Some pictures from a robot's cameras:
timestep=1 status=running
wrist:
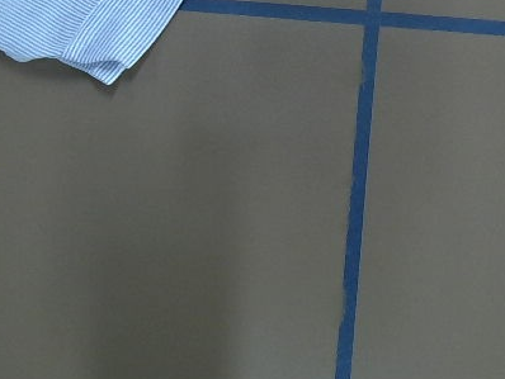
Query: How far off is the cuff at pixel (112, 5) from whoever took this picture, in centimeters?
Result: 39.6
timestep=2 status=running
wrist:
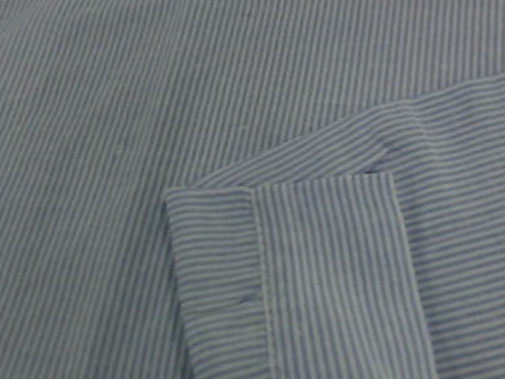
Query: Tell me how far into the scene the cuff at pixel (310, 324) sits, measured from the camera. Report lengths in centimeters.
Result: 16.1
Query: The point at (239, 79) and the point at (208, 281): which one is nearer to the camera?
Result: point at (208, 281)
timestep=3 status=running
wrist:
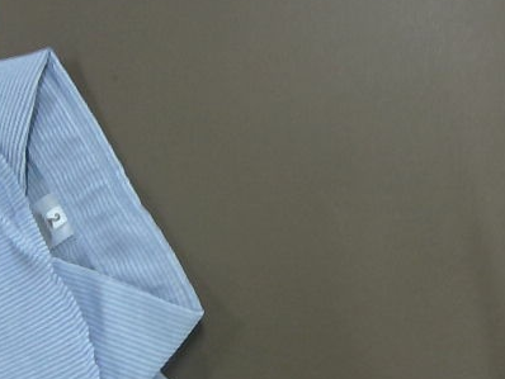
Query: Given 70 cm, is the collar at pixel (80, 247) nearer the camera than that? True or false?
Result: true
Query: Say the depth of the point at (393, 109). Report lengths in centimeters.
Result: 27.9
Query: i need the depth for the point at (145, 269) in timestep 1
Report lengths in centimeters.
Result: 38.7
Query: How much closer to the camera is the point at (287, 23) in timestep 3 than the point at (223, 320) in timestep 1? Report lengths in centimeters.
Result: 8.6
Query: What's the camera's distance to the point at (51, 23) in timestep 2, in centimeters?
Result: 23.2
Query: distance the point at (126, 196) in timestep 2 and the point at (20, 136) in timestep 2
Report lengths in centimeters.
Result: 5.0
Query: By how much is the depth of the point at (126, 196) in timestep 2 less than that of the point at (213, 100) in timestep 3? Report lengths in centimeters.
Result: 10.0
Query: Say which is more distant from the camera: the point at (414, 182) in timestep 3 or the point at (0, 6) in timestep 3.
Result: point at (0, 6) in timestep 3
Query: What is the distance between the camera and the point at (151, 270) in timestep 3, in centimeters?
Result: 28.0
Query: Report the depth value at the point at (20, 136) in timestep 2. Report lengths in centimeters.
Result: 21.4
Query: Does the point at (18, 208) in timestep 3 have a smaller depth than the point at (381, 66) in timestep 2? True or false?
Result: false
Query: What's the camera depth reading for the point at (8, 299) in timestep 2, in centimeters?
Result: 18.9
